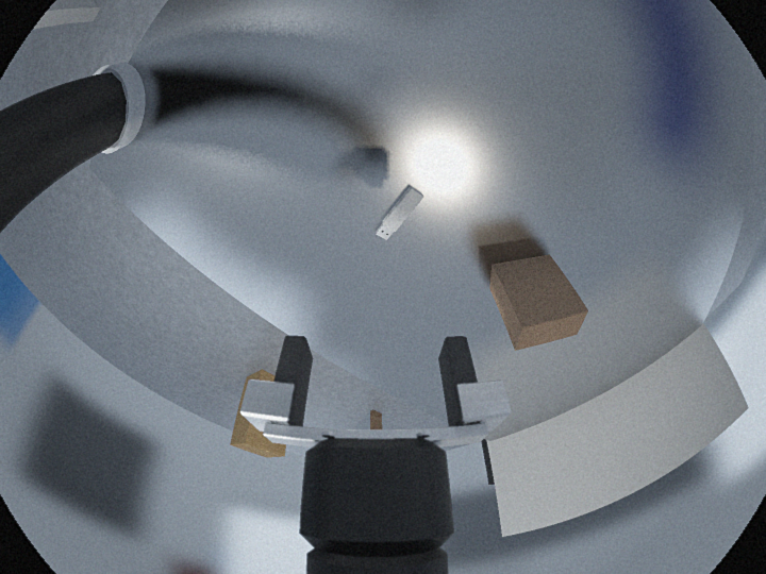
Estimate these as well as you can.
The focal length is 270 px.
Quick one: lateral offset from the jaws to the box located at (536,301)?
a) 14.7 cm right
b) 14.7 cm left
a
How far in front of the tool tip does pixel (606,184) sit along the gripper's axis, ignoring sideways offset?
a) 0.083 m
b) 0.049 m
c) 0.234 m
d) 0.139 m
d
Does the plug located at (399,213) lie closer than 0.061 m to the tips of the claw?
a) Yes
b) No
b
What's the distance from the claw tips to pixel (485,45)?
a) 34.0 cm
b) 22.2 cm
b
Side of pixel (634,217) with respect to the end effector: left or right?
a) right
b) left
a
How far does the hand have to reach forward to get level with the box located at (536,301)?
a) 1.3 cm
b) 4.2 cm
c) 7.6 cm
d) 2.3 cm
c
